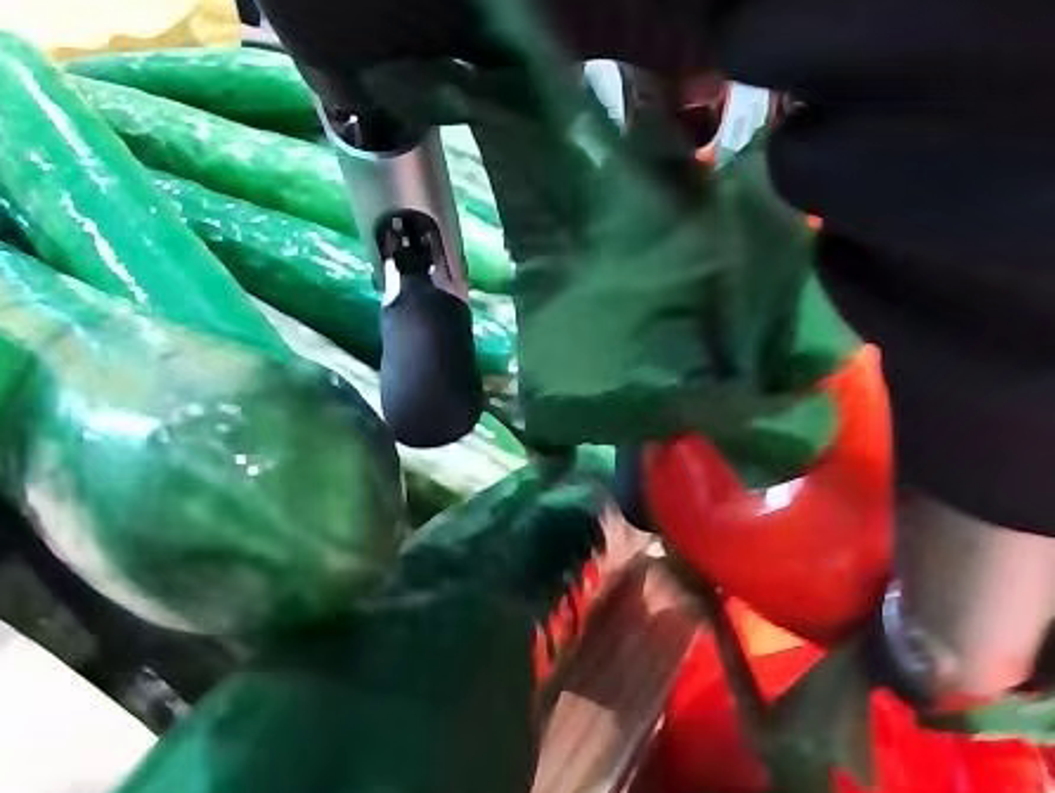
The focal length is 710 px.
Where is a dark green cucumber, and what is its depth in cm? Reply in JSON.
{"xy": [214, 481], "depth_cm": 7.3}
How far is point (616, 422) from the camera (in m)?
0.106
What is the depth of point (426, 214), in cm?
12.4
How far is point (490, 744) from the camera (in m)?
0.084
